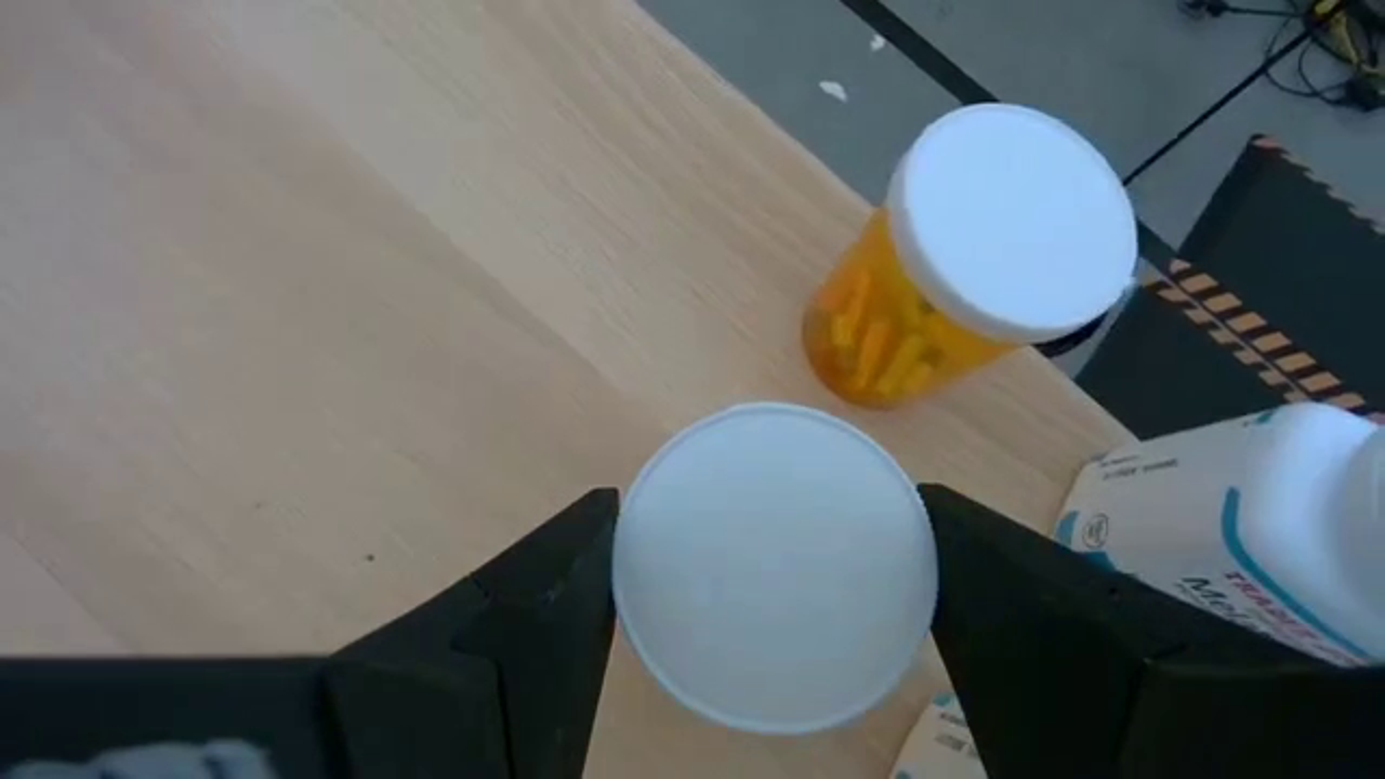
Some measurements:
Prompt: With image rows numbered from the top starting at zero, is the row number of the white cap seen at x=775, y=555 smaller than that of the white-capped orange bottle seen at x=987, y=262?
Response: No.

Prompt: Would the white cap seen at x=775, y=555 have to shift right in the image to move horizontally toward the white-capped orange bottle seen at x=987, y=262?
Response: Yes.

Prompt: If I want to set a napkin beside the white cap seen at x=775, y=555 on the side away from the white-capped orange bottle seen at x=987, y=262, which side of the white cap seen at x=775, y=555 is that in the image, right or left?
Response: Left.

